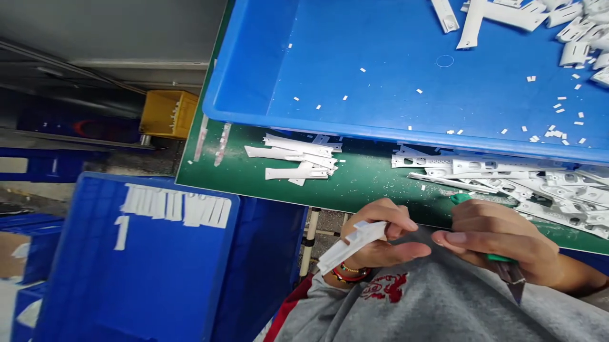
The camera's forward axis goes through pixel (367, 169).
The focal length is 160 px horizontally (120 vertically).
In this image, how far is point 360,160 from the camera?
0.236m

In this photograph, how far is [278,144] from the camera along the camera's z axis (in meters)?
0.232

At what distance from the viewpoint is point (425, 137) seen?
5.90 inches

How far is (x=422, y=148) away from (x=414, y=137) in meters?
0.081

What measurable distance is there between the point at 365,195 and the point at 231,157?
0.250m

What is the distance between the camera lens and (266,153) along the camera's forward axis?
0.796 feet

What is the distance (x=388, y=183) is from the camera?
0.228 m

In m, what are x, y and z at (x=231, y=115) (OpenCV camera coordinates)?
(-0.159, -0.084, 0.182)

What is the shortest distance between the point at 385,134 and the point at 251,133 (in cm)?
24.9

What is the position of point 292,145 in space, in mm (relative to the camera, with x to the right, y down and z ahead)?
(-110, -47, 228)

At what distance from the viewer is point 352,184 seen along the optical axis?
236mm

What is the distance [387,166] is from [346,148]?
0.074m

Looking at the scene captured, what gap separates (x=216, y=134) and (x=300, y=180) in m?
0.198

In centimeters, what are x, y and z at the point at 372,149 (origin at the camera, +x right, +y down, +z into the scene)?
(0.9, -4.1, 23.5)

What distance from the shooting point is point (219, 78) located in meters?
0.187

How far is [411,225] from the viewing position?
0.365 ft

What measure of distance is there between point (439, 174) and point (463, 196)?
4.5 cm

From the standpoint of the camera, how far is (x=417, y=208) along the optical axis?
8.75 inches
